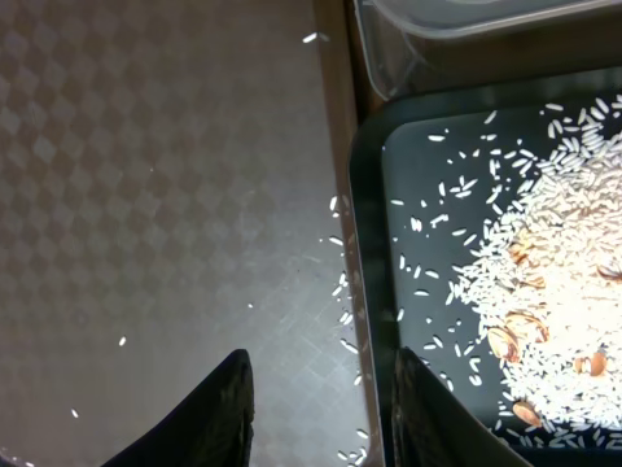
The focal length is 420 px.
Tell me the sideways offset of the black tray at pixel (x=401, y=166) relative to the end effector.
3.6 cm to the right

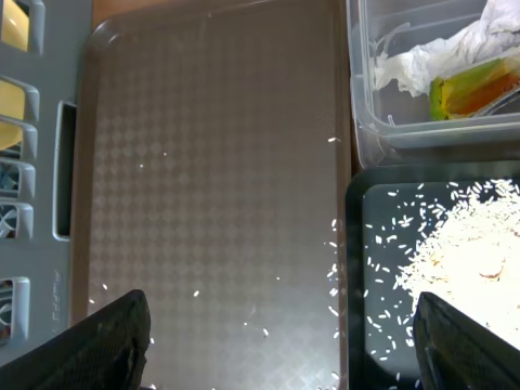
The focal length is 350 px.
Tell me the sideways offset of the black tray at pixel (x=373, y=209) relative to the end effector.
7.9 cm to the right

